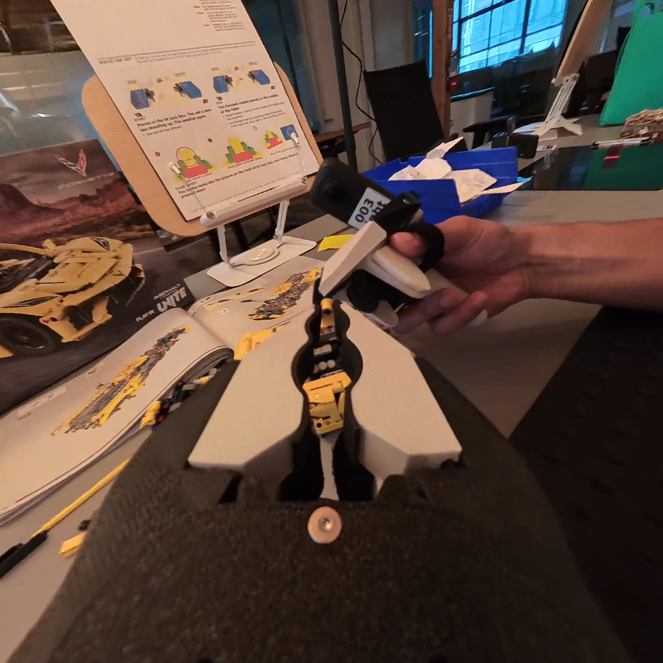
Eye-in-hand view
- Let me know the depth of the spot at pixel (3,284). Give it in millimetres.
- In camera coordinates, the spot at pixel (3,284) has a depth of 347 mm.
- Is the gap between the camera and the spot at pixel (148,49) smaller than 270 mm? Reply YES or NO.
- NO
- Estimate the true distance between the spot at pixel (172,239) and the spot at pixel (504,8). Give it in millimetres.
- The segment joining the spot at pixel (172,239) and the spot at pixel (504,8) has a length of 6291 mm.
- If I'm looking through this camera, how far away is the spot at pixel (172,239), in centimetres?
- Relative to the camera, the spot at pixel (172,239) sits at a depth of 352.9 cm.
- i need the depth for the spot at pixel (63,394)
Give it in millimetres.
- The spot at pixel (63,394) sits 373 mm from the camera.
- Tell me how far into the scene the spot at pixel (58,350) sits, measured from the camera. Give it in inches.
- The distance between the lens and the spot at pixel (58,350) is 15.6 in.
